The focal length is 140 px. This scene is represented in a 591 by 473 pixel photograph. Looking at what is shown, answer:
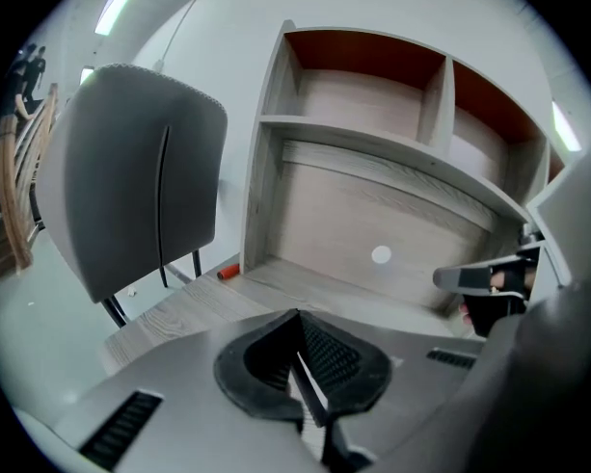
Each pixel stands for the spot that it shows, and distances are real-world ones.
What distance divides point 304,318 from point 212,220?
0.420 m

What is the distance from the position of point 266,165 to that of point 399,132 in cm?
30.5

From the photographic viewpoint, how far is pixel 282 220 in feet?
1.321

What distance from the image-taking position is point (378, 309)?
30.7cm

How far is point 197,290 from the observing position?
0.254 metres

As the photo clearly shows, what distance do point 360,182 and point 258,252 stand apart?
30.7 centimetres

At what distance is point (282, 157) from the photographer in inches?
13.31

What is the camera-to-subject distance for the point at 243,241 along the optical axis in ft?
0.994

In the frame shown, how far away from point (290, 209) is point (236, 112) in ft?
1.164

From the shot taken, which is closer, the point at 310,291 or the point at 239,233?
the point at 310,291

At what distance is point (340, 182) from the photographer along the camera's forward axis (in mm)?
323

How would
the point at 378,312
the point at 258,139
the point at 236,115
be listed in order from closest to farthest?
the point at 258,139, the point at 378,312, the point at 236,115

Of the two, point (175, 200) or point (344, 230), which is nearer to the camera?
point (175, 200)

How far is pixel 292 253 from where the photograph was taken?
42.5 cm

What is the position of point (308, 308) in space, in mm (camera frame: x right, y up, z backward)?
(28, -150, -283)

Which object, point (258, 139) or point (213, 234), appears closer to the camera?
point (258, 139)

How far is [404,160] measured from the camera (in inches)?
8.74

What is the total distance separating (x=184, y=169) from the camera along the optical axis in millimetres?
242

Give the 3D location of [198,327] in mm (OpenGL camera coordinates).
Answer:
(-159, -148, -189)

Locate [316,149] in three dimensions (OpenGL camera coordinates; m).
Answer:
(0.048, 0.199, -0.304)

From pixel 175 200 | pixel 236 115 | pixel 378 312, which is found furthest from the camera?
pixel 236 115

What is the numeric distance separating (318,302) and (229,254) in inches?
14.73

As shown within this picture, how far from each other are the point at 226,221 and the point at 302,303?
37.4 cm
